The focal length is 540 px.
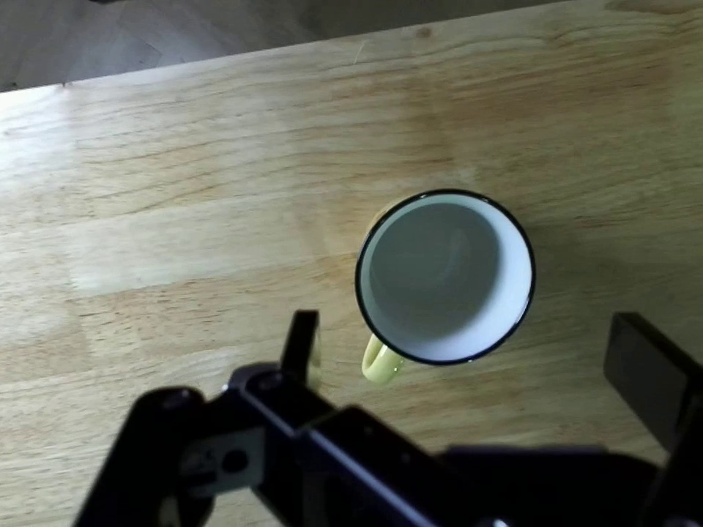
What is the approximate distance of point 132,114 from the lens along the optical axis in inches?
13.77

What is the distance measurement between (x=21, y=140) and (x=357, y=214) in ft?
0.726

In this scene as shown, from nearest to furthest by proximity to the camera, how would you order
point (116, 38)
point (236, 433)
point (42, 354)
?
point (236, 433), point (42, 354), point (116, 38)

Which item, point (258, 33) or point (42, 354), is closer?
point (42, 354)

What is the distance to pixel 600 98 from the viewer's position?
35.1 cm

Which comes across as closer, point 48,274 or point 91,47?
point 48,274

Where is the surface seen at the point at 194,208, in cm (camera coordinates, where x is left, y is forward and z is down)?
(10.4, 36.1, -3.7)

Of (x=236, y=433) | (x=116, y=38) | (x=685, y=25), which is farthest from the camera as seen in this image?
(x=116, y=38)

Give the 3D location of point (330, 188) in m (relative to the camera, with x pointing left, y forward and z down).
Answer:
(0.014, 0.359, -0.050)

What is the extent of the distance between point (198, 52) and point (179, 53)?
3.5 cm

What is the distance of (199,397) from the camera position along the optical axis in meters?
0.109

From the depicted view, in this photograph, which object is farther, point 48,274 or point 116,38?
point 116,38

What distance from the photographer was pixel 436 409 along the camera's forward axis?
389 mm

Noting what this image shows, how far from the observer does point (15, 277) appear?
368 mm

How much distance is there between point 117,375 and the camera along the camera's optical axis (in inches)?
15.01

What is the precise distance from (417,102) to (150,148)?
0.176 meters

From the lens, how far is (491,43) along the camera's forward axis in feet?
1.129

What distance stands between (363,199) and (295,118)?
6.8 centimetres

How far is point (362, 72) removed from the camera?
13.64 inches

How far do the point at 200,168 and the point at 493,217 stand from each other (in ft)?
0.631

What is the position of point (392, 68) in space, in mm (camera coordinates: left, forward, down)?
(-26, 346, -126)

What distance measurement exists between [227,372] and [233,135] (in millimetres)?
164

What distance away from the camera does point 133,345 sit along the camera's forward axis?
377 mm
